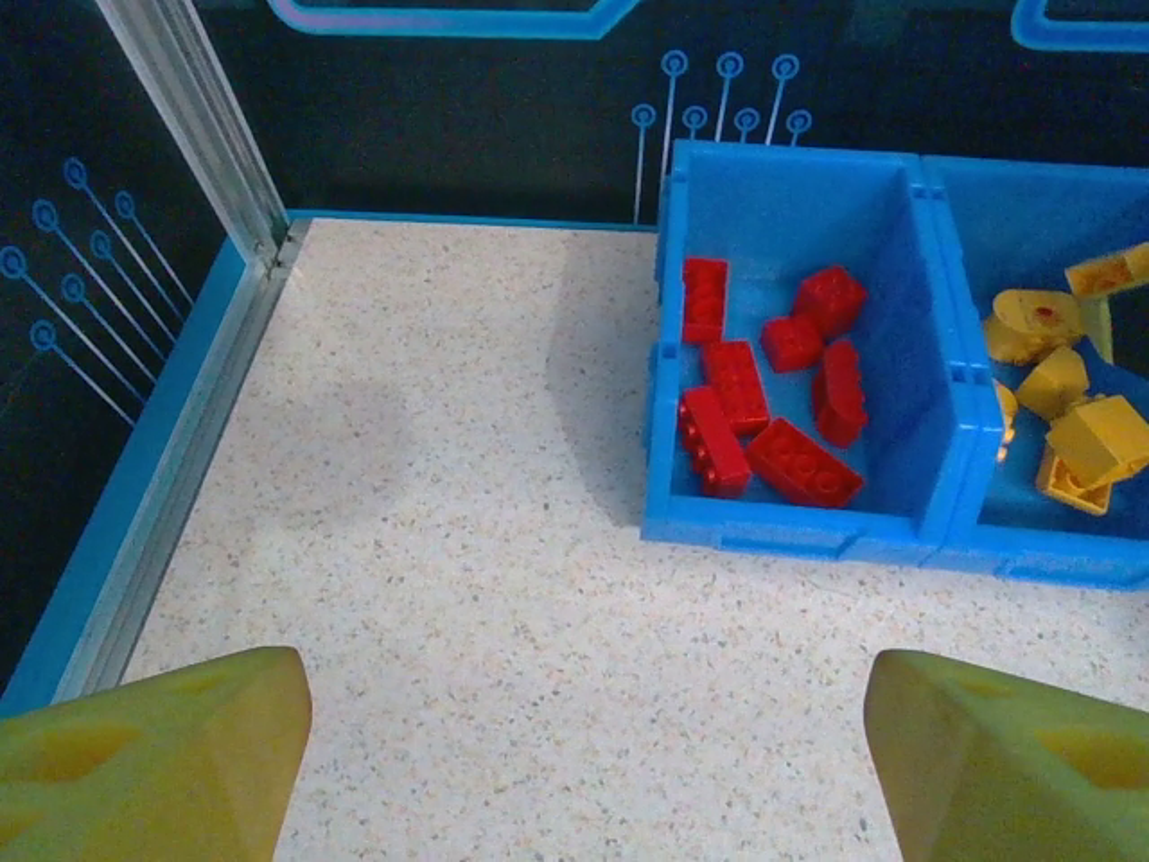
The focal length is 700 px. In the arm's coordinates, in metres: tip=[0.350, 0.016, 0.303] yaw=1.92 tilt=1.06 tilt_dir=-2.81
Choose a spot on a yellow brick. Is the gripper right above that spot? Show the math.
Yellow brick: at (1099, 439)
Where the gripper would land: (576, 838)
Gap right in the picture ≈ 0.289 m
Gap up in the picture ≈ 0.189 m
Picture right, in the arm's axes = (cos(yaw), sin(yaw)) = (cos(1.92), sin(1.92)) = (-0.342, 0.940)
Picture up, in the arm's axes = (-sin(yaw), cos(yaw)) = (-0.940, -0.342)
Move = gap right × picture right + gap up × picture up = 0.289 × (-0.342, 0.940) + 0.189 × (-0.940, -0.342) = (-0.276, 0.207) m
New position = tip + move = (0.350, 0.016) + (-0.276, 0.207) = (0.074, 0.223) m
Length of the move = √((-0.276)² + 0.207²) = 0.345 m
Lined up (within 0.02 m)? 0.345 ≥ 0.02, so no
